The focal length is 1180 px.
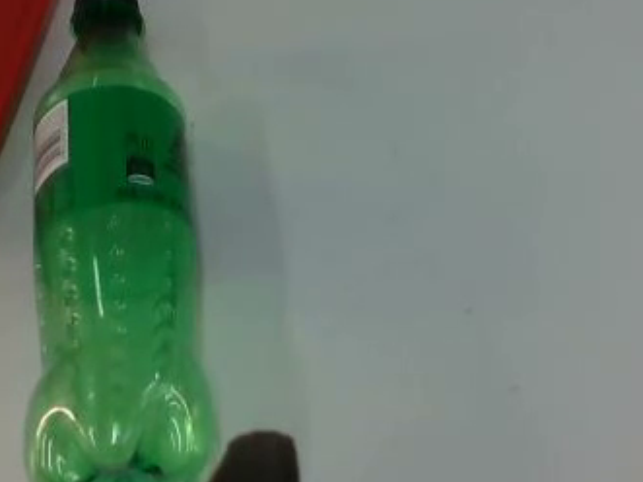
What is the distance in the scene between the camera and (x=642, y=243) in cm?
47.2

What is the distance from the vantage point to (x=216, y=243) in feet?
1.577

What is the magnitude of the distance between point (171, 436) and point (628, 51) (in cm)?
28.2

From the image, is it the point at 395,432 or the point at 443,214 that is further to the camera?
the point at 443,214

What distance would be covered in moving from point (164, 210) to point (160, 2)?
180 millimetres

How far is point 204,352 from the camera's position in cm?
44.9

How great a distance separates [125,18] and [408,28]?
0.435 feet

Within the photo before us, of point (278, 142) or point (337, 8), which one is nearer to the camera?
point (278, 142)

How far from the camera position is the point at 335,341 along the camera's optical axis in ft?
1.475

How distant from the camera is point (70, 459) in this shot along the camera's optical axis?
1.263 ft

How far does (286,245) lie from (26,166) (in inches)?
4.80

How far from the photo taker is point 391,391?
43.5cm

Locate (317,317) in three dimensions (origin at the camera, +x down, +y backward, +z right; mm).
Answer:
(30, -456, -1)

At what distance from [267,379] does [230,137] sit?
0.407ft

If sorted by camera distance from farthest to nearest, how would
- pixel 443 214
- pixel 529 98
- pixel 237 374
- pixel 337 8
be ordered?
pixel 337 8
pixel 529 98
pixel 443 214
pixel 237 374

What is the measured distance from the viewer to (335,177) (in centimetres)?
49.9

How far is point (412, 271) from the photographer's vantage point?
46.8 cm

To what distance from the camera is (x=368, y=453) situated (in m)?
0.421

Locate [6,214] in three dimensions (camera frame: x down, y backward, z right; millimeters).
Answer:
(-11, -495, -130)

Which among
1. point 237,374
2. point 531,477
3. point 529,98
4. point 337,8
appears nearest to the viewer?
point 531,477

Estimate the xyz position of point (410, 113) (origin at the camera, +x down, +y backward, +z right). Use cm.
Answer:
(-5.6, -52.0, 4.0)

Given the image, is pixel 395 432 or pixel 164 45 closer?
pixel 395 432

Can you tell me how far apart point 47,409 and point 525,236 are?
19.9 centimetres
